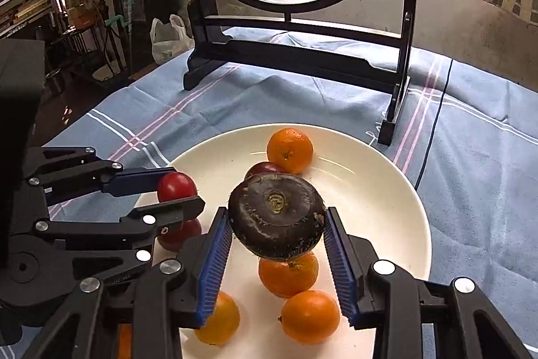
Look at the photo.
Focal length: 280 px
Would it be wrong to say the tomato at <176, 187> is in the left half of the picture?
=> no
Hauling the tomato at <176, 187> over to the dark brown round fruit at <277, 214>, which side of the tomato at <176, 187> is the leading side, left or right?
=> right
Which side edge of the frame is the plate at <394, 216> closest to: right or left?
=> right
